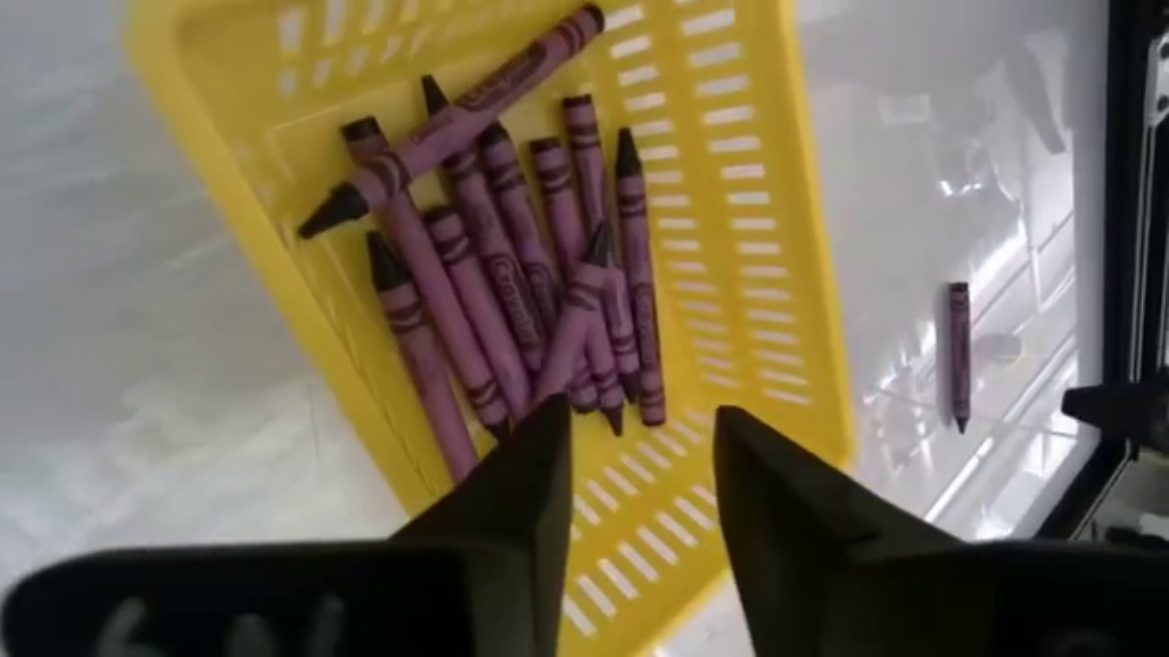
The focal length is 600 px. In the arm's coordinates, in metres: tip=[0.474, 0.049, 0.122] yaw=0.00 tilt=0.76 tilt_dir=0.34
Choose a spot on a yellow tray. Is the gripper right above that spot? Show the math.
Yellow tray: at (751, 219)
Spot straight below the gripper: (480, 382)
Offset right in the picture: about 0.057 m
Offset up in the picture: about 0.041 m
Picture right, in the arm's axes = (cos(yaw), sin(yaw)) = (cos(0.00), sin(0.00)) = (1.000, 0.000)
Picture up, in the arm's axes = (-sin(yaw), cos(yaw)) = (0.000, 1.000)
Move = offset right * picture right + offset up * picture up = 0.057 * (1.000, 0.000) + 0.041 * (0.000, 1.000) = (0.057, 0.041) m
New position = tip + move = (0.474, 0.049) + (0.057, 0.041) = (0.531, 0.090) m
Length of the move = sqrt(0.057^2 + 0.041^2) = 0.070 m
Lined up (within 0.02 m)? 0.070 >= 0.02, so no
